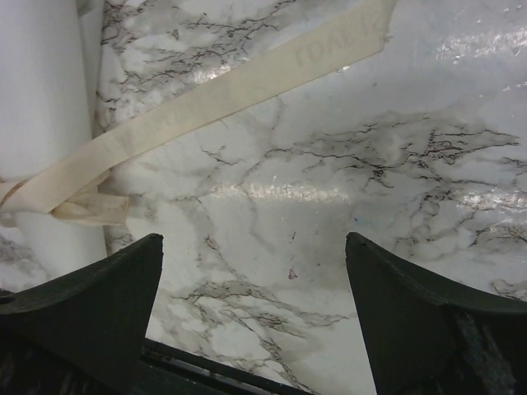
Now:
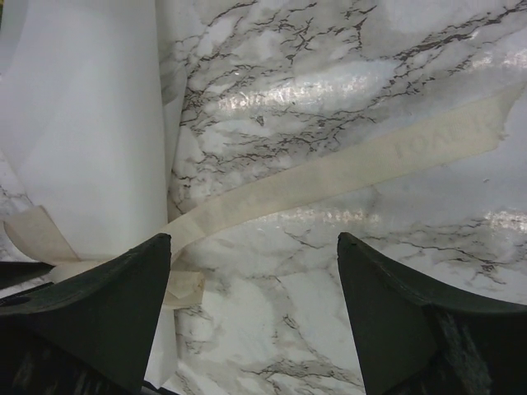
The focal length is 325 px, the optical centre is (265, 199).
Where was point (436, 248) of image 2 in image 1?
[335, 156]
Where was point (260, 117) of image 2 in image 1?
[175, 30]
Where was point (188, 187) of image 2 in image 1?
[114, 109]
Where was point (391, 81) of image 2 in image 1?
out of view
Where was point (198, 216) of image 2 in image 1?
[120, 136]
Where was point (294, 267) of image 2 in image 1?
[212, 185]
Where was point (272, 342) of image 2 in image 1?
[197, 265]
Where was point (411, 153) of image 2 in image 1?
[310, 60]
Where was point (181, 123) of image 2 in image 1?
[103, 42]
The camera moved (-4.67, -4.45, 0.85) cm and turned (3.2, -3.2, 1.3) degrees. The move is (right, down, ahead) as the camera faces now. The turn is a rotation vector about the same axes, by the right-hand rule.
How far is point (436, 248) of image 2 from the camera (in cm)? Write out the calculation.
Same point in image 1: (335, 156)
Lens distortion: small
With the camera's turn undone = (335, 156) rotated by (-3.2, 3.2, -1.3) degrees = (353, 172)
Disparity in x = 353 − 436 = -83 px
Pixels from centre = 353 − 265 = 88 px
Depth = (focal length × move right − pixels from centre × move ahead) ÷ disparity = (325 × (-4.67) − 88 × 0.85) ÷ (-83) = (-1517.75 − 74.8) ÷ (-83) = -1592.55 ÷ (-83) = 19.2 cm
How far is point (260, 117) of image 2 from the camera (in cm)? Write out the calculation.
Same point in image 1: (175, 30)
Lens distortion: small
With the camera's turn undone = (175, 30) rotated by (-3.2, 3.2, -1.3) degrees = (193, 56)
Disparity in x = 193 − 260 = -67 px
Pixels from centre = 193 − 265 = -72 px
Depth = (focal length × move right − pixels from centre × move ahead) ÷ disparity = (325 × (-4.67) − (-72) × 0.85) ÷ (-67) = (-1517.75 − (-61.2)) ÷ (-67) = -1456.55 ÷ (-67) = 21.7 cm
